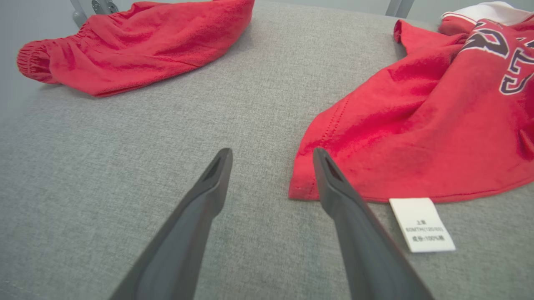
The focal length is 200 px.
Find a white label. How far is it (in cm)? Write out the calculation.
Position in the image: (421, 225)
Edges: (410, 198), (434, 252)
Span in the image = √((434 - 410)² + (252 - 198)²) = 59 px
True span ≈ 3.2 cm
Distance = focal length × true span / span in the image = 200 × 3.2 / 59 = 10.8 cm
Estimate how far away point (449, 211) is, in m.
0.126
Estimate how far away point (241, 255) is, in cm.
11.7
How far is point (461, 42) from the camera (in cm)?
20.2
